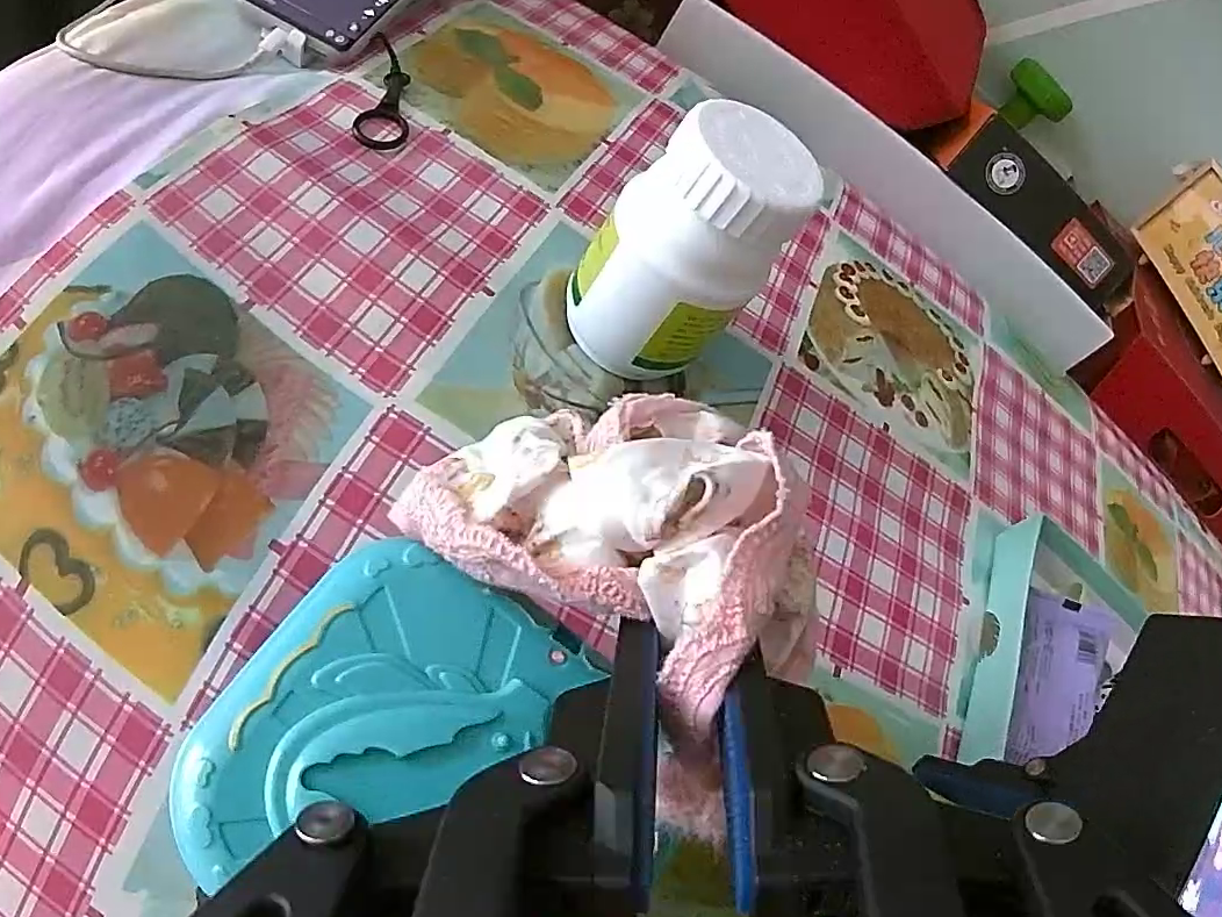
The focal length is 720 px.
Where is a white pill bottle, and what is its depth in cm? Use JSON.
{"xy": [695, 231], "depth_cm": 20.9}
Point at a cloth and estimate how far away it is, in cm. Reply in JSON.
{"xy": [669, 515], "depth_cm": 11.6}
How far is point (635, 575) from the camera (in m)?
0.12
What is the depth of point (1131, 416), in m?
0.54
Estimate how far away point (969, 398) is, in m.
0.38
